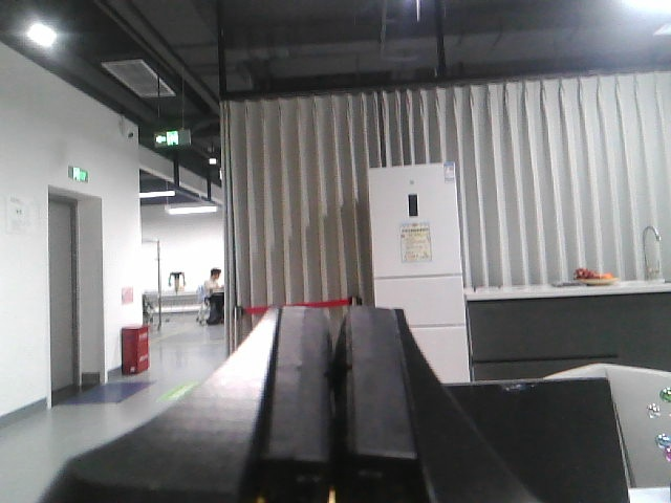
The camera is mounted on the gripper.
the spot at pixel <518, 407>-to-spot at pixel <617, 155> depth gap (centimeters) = 316
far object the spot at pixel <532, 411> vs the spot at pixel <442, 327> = spot at pixel <442, 327>
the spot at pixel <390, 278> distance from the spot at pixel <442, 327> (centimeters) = 46
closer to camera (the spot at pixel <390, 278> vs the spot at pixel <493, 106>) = spot at pixel <390, 278>
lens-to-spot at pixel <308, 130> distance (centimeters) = 427
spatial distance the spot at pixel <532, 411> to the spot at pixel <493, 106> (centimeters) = 366
